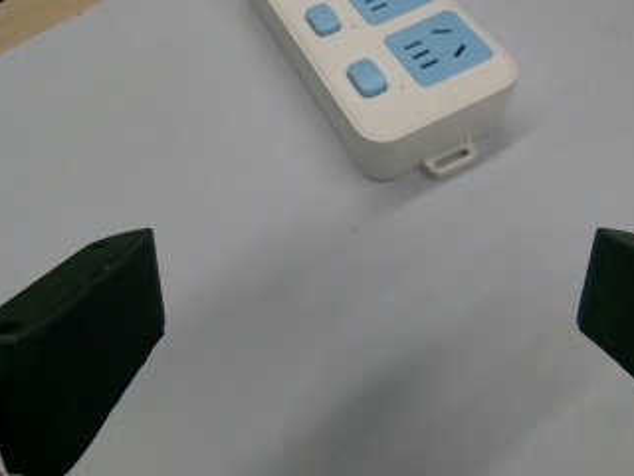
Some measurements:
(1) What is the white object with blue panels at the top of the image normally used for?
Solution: It is normally used to supply electricity to several devices from a single outlet.
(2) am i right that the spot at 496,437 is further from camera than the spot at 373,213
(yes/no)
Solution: no
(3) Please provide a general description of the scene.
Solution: A white power strip with light blue sockets and switches lies on a pale, smooth surface, partly cut off by the upper edge of the image. Two dark gripper fingers extend into view from the left and right sides. The area of the surface between the fingers is empty, apart from soft shadows and a few faint marks.
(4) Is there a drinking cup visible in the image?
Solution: No, there is not.
